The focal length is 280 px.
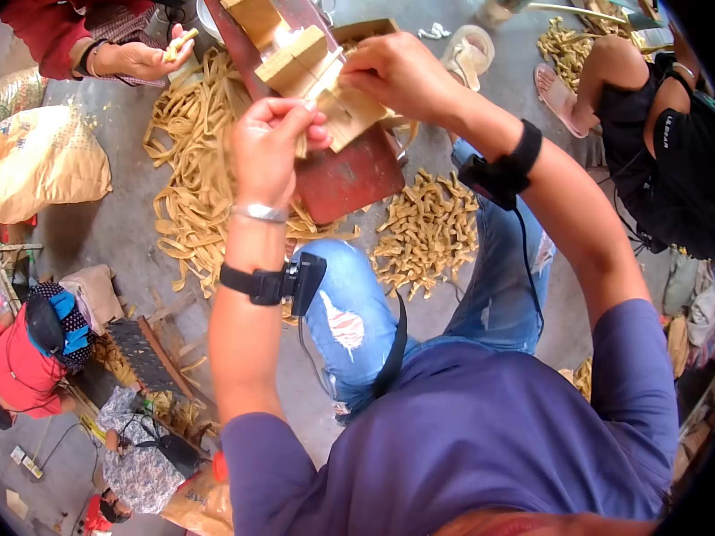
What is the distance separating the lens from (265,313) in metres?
0.260

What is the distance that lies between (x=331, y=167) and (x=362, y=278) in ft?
0.471

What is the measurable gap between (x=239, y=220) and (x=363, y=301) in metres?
0.188

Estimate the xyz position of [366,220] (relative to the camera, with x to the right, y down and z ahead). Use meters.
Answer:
(0.026, -0.133, 0.760)

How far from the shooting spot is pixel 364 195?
308mm

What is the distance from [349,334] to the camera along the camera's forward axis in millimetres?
352

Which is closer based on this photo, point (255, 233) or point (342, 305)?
point (255, 233)

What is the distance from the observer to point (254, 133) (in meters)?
0.217

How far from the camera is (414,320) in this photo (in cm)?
94.4

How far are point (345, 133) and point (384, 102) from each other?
76 mm

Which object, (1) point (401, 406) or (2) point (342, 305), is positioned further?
(2) point (342, 305)

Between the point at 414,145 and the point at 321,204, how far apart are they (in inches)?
18.98

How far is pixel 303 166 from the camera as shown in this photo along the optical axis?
11.52 inches

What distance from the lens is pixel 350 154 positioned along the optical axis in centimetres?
28.9

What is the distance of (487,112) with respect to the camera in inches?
6.96

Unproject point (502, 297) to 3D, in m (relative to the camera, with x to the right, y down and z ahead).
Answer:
(0.223, 0.045, 0.376)

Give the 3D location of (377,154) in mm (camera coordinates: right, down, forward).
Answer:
(24, -127, 290)

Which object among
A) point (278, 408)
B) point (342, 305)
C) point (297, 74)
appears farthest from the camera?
point (342, 305)

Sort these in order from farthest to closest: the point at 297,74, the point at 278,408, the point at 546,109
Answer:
the point at 546,109 → the point at 278,408 → the point at 297,74

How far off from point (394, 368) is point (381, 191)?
269mm

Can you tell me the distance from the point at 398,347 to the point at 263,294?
257 millimetres

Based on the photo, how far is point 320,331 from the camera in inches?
14.14
